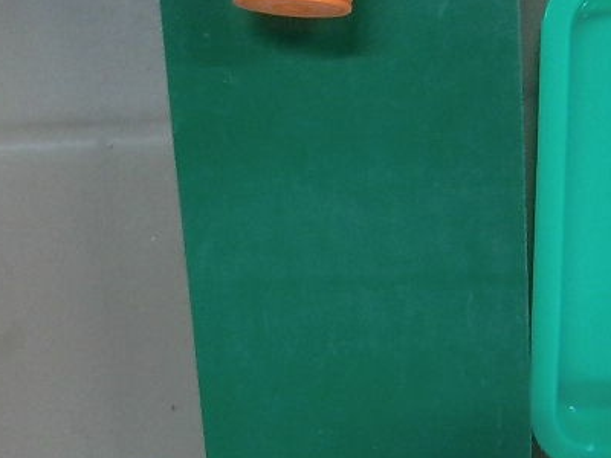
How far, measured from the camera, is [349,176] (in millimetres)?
300

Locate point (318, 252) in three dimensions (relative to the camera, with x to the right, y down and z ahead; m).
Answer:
(0.006, 0.010, 0.306)

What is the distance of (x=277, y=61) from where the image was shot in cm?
29.1

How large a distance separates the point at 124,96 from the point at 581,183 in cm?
24.3

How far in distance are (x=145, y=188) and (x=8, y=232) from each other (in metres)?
0.08

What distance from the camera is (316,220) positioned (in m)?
0.30

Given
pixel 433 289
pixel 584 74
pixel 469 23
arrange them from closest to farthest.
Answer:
pixel 469 23, pixel 433 289, pixel 584 74

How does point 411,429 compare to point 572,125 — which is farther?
point 572,125

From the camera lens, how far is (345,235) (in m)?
0.30

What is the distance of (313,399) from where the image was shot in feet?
1.04

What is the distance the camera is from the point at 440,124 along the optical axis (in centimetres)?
29.6

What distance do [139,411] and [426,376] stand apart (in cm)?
16.8

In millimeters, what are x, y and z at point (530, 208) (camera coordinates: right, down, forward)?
(117, -11, 362)

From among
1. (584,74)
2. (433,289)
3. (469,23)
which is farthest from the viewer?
(584,74)

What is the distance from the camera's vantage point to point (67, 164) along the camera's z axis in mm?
372

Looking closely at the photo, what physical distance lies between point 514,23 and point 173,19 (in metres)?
0.14

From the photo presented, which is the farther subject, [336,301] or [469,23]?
[336,301]

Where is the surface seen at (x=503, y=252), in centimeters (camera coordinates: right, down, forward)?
(8.7, 1.0, 30.7)

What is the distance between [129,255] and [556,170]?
22.5cm

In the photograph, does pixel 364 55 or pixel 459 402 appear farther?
pixel 459 402

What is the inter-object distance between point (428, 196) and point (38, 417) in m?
0.25

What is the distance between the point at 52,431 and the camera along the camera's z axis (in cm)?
39.5

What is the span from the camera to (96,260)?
14.94 inches
